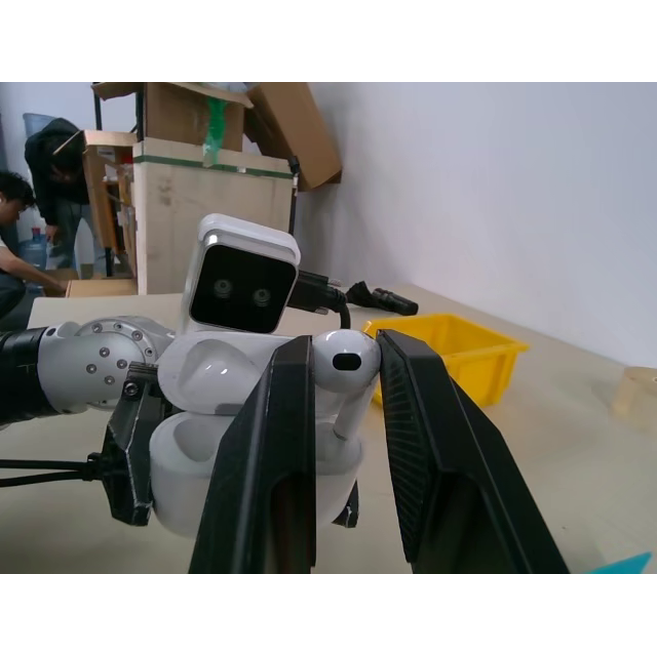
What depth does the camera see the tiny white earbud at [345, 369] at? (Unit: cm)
9.4 cm
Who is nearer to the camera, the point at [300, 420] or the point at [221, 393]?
the point at [300, 420]
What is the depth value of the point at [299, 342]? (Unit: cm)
8.8 cm
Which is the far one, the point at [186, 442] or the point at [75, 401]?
the point at [75, 401]
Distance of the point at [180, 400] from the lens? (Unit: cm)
11.2 cm
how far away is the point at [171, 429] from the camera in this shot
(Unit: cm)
11.1 cm
